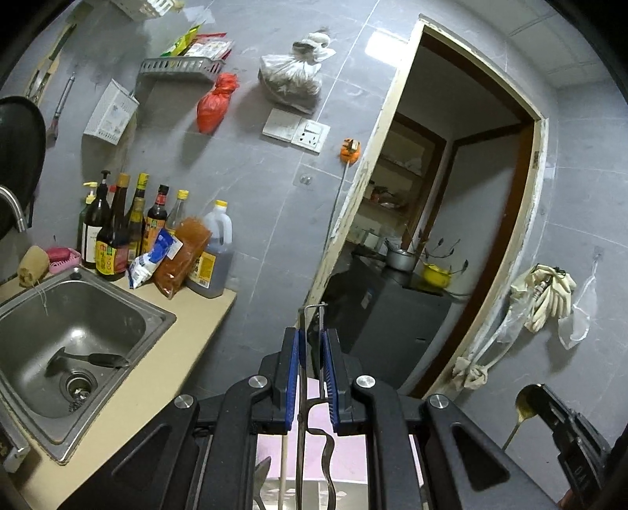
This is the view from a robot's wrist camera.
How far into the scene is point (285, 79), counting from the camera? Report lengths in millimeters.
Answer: Close to 457 millimetres.
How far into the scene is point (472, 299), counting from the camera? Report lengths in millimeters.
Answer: Close to 897 millimetres.
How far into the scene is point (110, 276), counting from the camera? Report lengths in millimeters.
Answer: Close to 467 millimetres.
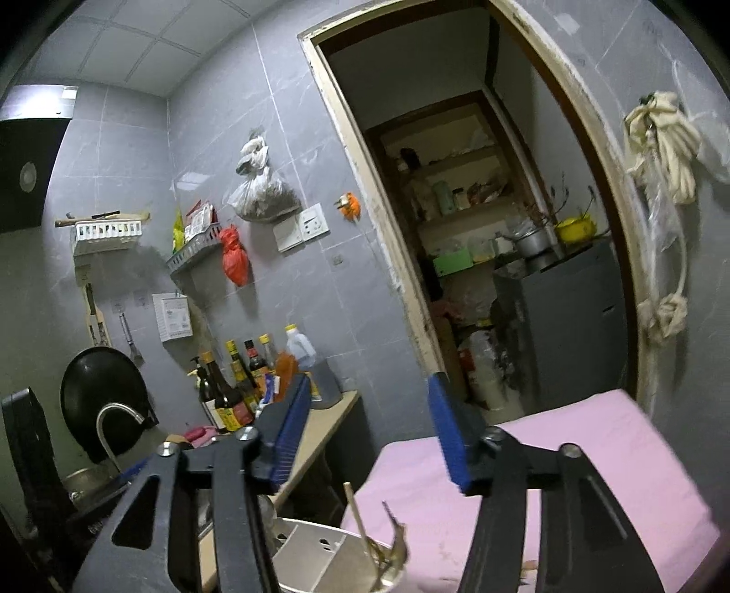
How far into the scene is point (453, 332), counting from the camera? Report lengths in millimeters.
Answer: Close to 1717 millimetres.
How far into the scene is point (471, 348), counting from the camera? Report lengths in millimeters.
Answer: Close to 1603 millimetres.
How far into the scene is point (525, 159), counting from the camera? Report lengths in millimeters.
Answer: Close to 1456 millimetres.
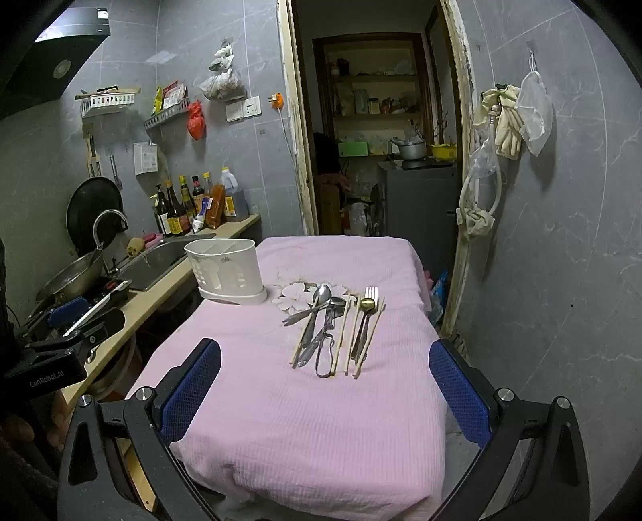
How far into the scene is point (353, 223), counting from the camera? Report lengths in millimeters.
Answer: Close to 1969 millimetres.
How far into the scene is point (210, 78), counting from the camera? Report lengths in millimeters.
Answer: Close to 736 millimetres.
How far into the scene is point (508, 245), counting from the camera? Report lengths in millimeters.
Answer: Close to 750 millimetres.
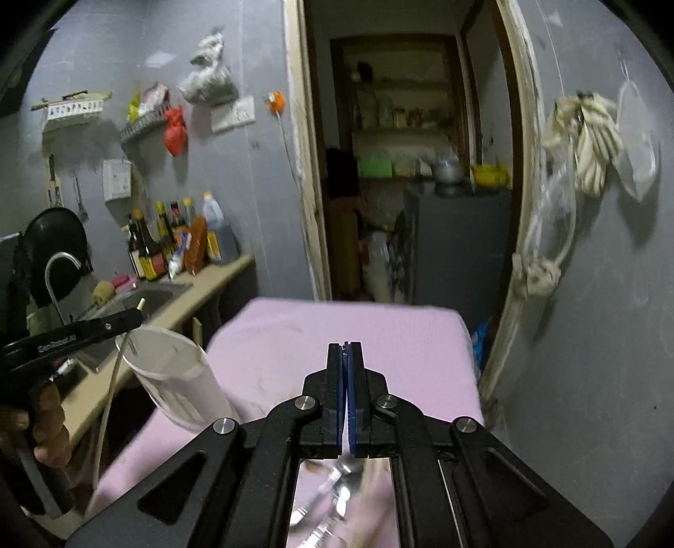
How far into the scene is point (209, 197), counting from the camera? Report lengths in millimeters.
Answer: Close to 758 millimetres.
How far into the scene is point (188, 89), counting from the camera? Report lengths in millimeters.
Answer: Close to 548 millimetres.
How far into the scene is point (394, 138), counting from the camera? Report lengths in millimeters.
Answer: Close to 1750 millimetres.
